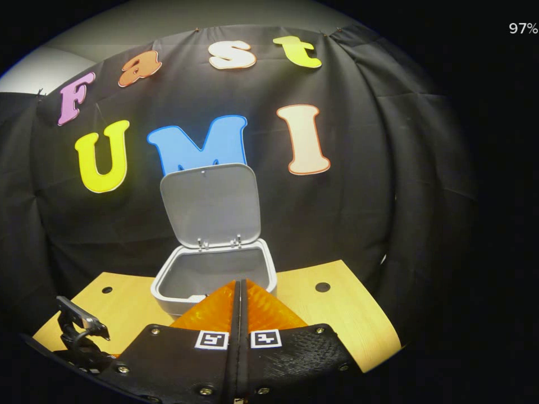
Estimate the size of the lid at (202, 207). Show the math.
Physical size ~ 18.8 cm
Edges: (167, 213), (258, 200)
Apparent size = sqrt((258 - 167)**2 + (213 - 200)**2) = 92 px
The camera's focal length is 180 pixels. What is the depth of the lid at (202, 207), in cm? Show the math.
Distance = focal length * physical size / apparent size = 180 * 18.8 / 92 = 36.8 cm
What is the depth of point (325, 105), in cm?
53.4
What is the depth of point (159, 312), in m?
0.433
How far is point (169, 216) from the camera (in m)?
0.348
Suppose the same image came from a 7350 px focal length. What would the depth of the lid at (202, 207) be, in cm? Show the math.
Distance = focal length * physical size / apparent size = 7350 * 18.8 / 92 = 1502.0 cm
